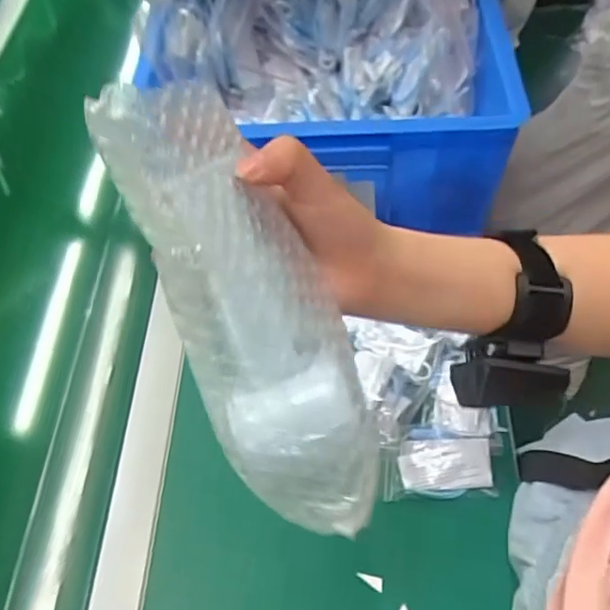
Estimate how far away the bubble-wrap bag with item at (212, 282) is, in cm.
25.0
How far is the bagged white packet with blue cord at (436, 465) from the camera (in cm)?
49.1
